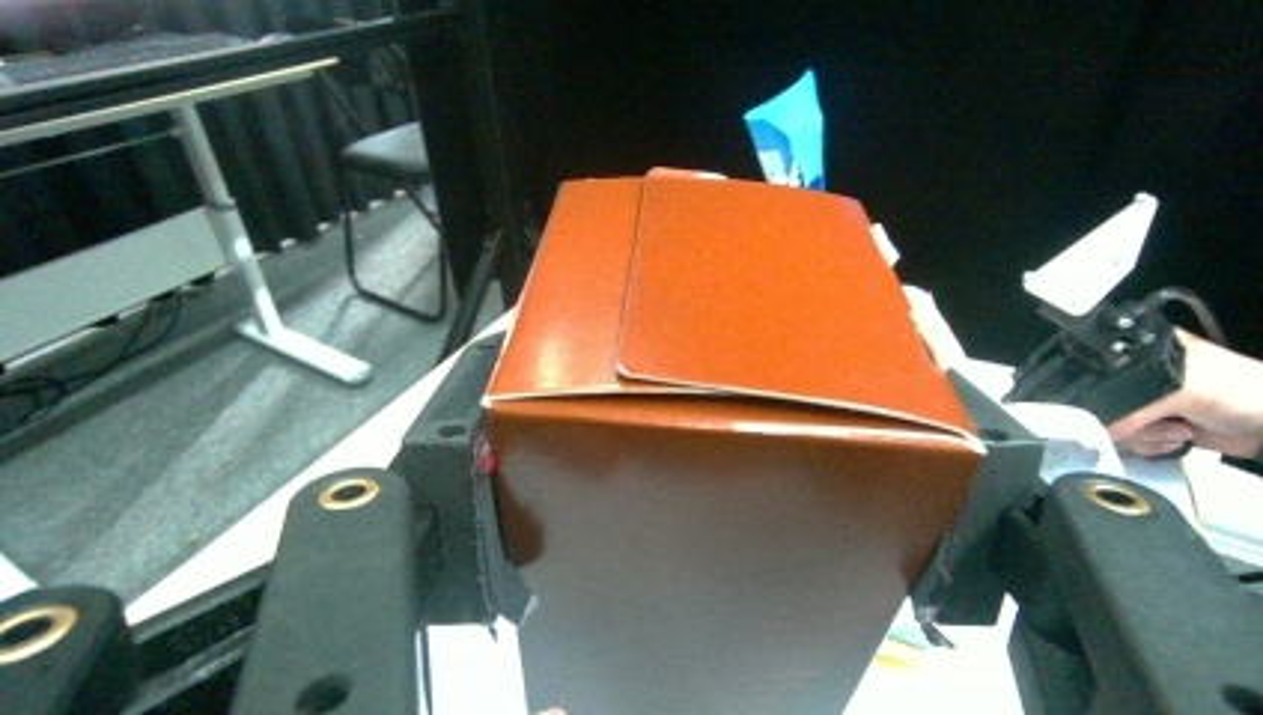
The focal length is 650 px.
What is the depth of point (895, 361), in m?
0.080
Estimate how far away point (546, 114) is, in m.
1.543
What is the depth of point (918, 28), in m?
1.024
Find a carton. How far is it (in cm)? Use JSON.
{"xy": [740, 448], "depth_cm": 7.2}
